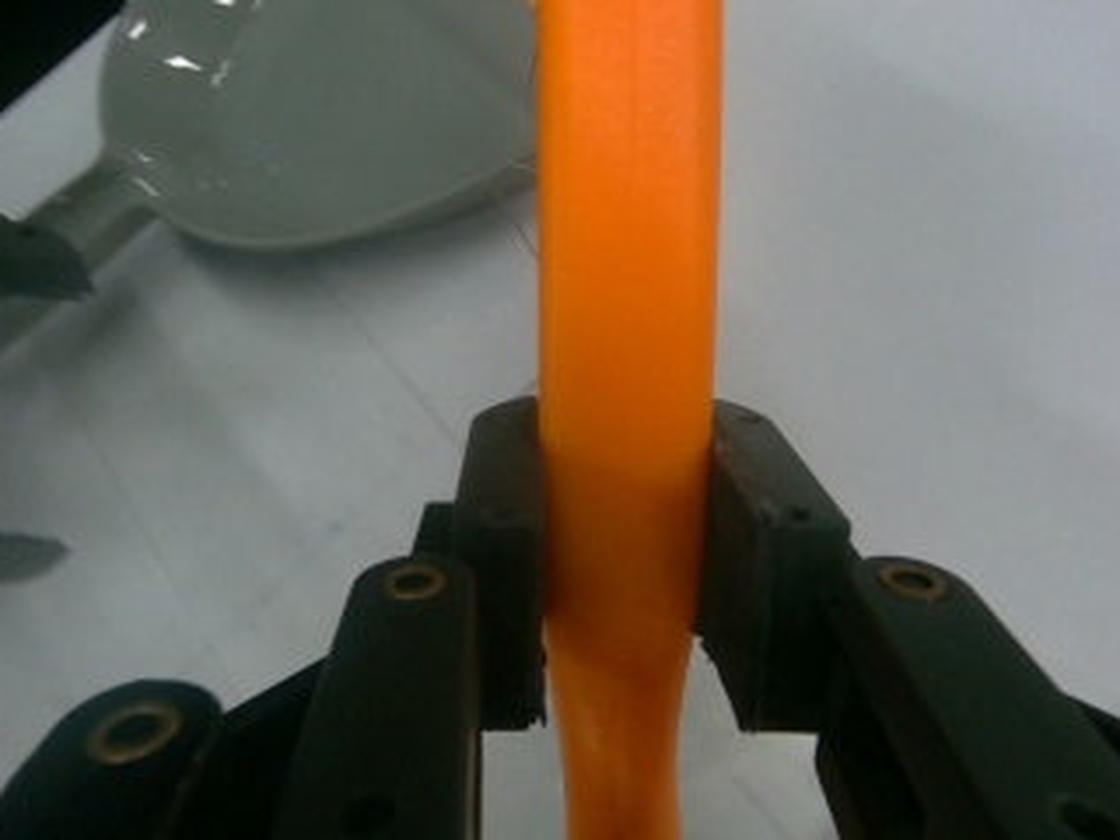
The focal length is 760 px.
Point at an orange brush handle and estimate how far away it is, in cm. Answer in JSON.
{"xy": [628, 50], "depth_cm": 8.3}
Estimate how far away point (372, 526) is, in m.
0.213
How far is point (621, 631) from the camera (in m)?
0.095
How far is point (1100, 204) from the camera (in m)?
0.183
